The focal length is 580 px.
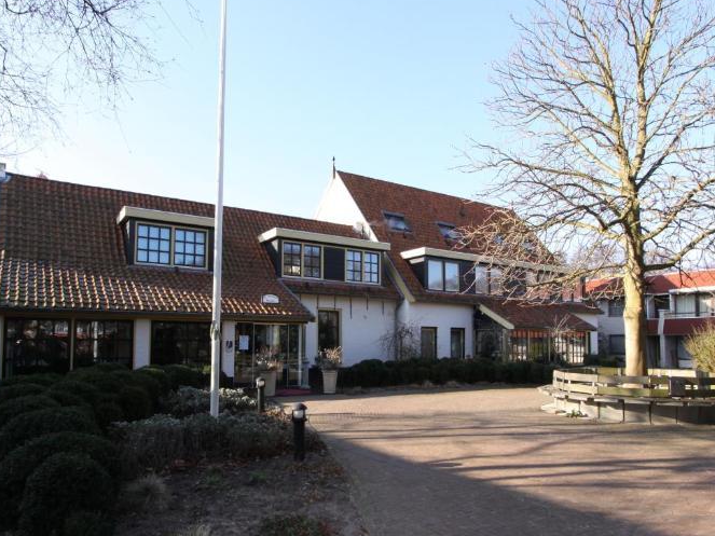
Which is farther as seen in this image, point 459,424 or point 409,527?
point 459,424

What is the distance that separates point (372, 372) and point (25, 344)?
10.5m

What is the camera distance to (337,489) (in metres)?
6.91

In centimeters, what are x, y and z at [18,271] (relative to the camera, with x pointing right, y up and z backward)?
(-925, -10, -1571)

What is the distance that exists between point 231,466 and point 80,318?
987 cm

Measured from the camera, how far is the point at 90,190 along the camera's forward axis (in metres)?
20.0

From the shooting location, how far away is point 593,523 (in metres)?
5.72

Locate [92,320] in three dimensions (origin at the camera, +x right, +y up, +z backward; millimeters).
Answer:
(-7409, -1484, -16001)

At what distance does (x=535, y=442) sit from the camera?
9.84 m

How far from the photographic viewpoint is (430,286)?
79.0 ft

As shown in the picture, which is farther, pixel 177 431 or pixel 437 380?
pixel 437 380

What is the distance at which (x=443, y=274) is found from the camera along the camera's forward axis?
975 inches

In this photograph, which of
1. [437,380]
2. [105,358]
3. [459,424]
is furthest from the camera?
[437,380]

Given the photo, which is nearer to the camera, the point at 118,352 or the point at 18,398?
the point at 18,398

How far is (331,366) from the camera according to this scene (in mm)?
18793

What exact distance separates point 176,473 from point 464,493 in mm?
3777

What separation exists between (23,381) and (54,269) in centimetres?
689

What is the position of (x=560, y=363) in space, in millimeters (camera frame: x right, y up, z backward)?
(9176, -4370, -26080)

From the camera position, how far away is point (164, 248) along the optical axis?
18.7 meters

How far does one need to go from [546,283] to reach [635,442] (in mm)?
4100

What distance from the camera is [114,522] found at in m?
5.42

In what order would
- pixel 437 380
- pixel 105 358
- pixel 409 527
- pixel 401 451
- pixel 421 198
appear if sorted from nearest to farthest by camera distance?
pixel 409 527 < pixel 401 451 < pixel 105 358 < pixel 437 380 < pixel 421 198

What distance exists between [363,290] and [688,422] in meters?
12.3
